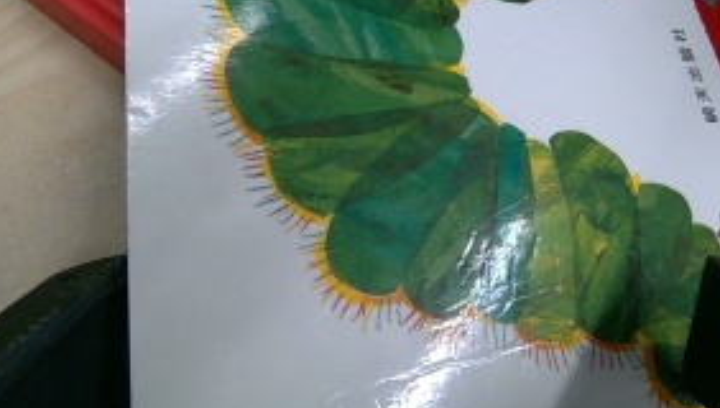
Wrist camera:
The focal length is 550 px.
Input: From where this photo was taken, how far away is the surface at (x=238, y=246)?
Output: It's 8.1 centimeters away.
Input: Depth of the glossy cover at (x=437, y=187) from the viewer?
Output: Its depth is about 9.4 centimeters.
Input: Please tell me the depth of the surface at (x=568, y=251) as seen from the camera.
Output: 9.6 centimeters.
Input: Of the surface at (x=72, y=388) and the surface at (x=524, y=174), which sits deeper in the scene?
Output: My answer is the surface at (x=524, y=174).
Input: Could you estimate how far the surface at (x=458, y=253) is from the camera?
Output: Somewhere near 9.0 centimeters.
Input: How far off is the surface at (x=402, y=274) from whoever took this picture?
Output: Roughly 8.6 centimeters from the viewpoint.
Input: Need depth of the surface at (x=11, y=29) from the camera.
Output: I'd estimate 11.0 centimeters.
Input: Let me check the distance from the surface at (x=238, y=246) to the glossy cover at (x=437, y=187).
Output: Roughly 3.5 centimeters.
